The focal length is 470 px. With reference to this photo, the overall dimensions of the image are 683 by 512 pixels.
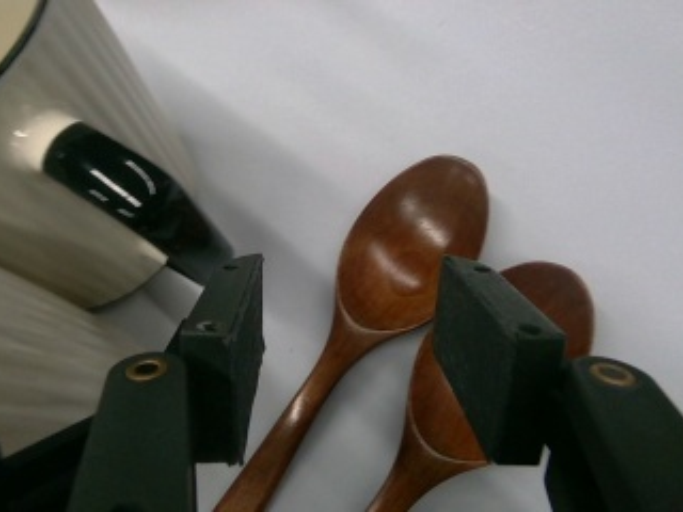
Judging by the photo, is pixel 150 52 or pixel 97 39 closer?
pixel 97 39

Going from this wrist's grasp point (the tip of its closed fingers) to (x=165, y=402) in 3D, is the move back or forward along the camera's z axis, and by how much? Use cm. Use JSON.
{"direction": "back", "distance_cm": 5.3}

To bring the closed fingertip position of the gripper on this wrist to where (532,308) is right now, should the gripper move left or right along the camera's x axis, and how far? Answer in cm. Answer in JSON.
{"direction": "right", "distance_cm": 3.1}

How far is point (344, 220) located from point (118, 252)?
0.08 metres

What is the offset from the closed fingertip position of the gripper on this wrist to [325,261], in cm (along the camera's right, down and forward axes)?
(-0.6, -0.5, 5.8)

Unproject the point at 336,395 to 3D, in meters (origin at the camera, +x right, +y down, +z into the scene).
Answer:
(-0.002, 0.046, 0.153)

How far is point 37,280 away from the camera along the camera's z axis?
0.12 metres

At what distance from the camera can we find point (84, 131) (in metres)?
0.09

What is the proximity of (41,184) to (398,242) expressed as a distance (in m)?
0.10

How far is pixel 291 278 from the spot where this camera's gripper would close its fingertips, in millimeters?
60

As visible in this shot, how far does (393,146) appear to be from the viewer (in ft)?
0.61

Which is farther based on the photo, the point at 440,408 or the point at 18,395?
the point at 440,408

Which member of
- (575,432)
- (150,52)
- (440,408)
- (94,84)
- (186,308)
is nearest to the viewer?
(575,432)

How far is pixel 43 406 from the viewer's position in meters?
0.08

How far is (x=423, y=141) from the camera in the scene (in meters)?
0.19

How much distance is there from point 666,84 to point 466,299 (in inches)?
6.46

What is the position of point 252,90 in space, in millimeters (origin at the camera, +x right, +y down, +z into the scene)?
(-39, -73, 202)

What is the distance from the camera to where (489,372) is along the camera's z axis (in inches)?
3.01

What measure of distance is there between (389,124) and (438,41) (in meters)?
0.05

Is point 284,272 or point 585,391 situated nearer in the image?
point 585,391

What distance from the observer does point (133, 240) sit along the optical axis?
0.470 feet

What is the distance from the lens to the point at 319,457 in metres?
0.15

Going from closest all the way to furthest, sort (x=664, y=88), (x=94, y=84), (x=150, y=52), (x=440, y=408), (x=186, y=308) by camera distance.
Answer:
(x=94, y=84)
(x=440, y=408)
(x=186, y=308)
(x=664, y=88)
(x=150, y=52)

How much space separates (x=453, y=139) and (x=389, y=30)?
0.210ft

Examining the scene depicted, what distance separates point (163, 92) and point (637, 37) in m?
0.20

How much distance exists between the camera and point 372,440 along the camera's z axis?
0.483ft

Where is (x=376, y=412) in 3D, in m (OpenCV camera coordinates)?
(0.011, 0.050, 0.150)
